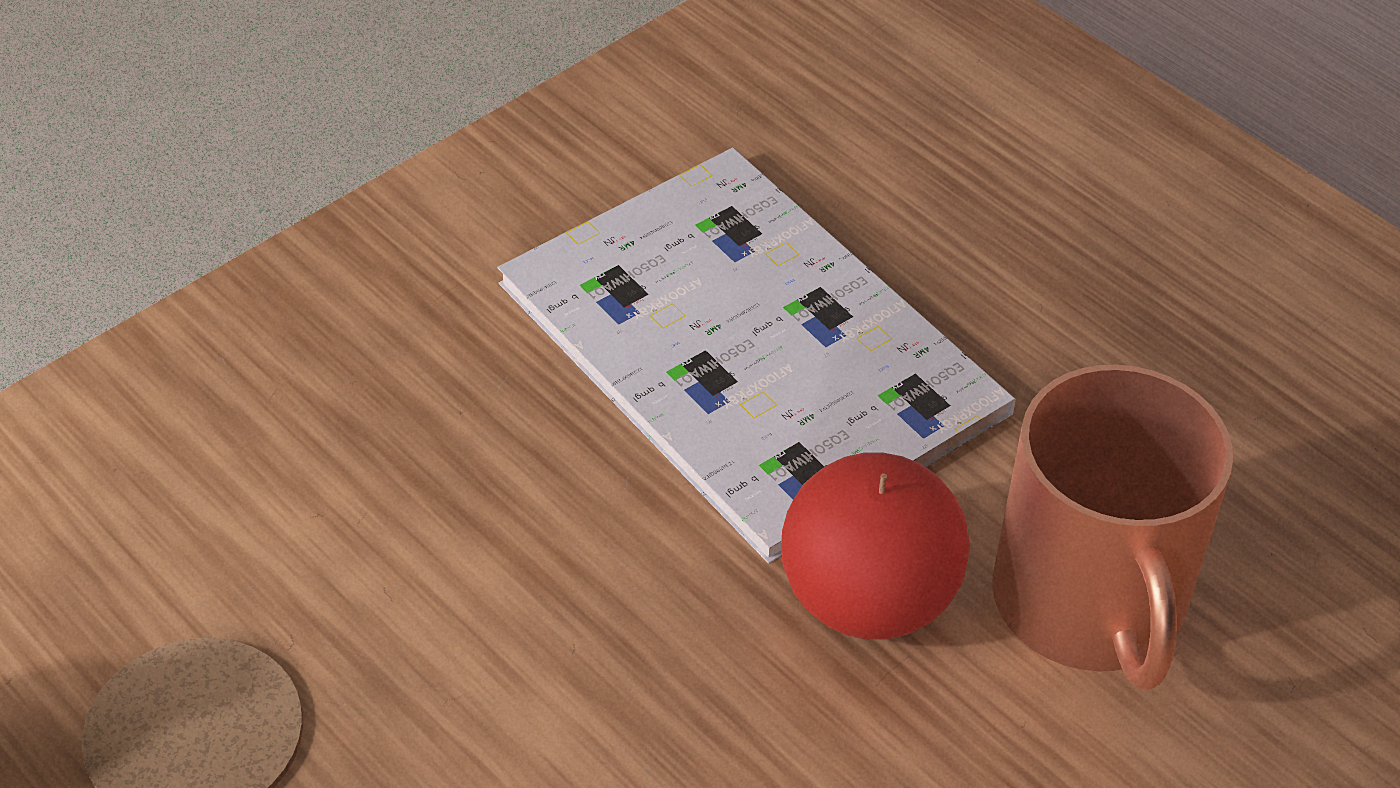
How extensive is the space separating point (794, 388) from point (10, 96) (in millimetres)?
1782

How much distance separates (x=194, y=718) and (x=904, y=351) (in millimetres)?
363

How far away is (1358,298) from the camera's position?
106.0cm

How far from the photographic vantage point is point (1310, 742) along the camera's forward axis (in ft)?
2.928

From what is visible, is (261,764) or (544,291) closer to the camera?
(261,764)

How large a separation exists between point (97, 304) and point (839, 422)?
1.506 meters

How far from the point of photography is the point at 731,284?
3.424 feet

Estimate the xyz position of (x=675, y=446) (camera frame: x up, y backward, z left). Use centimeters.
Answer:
(-2.4, -97.6, 1.1)

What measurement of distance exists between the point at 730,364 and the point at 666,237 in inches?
3.50

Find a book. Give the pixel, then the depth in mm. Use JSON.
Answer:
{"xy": [749, 341], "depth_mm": 1019}

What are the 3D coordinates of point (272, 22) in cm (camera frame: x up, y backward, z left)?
(44.9, -262.6, 51.7)

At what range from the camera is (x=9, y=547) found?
94.8 centimetres

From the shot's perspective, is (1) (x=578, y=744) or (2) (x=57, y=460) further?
(2) (x=57, y=460)

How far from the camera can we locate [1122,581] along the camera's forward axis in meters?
0.866

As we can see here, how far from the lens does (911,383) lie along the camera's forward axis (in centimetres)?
100.3

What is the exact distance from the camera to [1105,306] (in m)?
1.054

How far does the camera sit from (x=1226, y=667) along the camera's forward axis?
0.916 metres

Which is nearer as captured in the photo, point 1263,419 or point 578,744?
point 578,744
